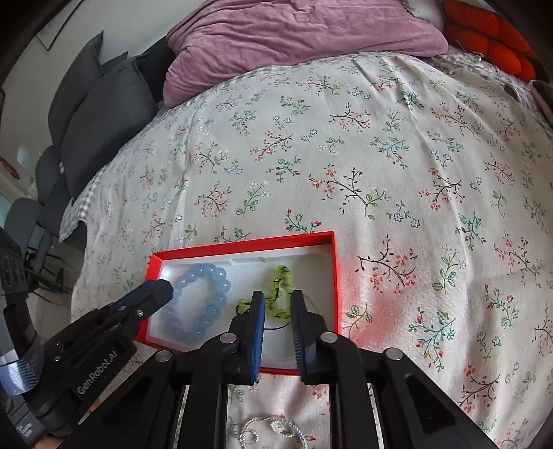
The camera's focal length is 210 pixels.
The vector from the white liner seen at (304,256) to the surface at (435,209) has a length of 13.9 cm.
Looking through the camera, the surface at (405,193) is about 18.1 cm away.
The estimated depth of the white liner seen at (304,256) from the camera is 15.2 cm.
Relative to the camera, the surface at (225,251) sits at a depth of 17.2 cm.
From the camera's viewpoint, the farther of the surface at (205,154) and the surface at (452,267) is the surface at (205,154).
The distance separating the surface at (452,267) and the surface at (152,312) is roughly 24.1 cm.
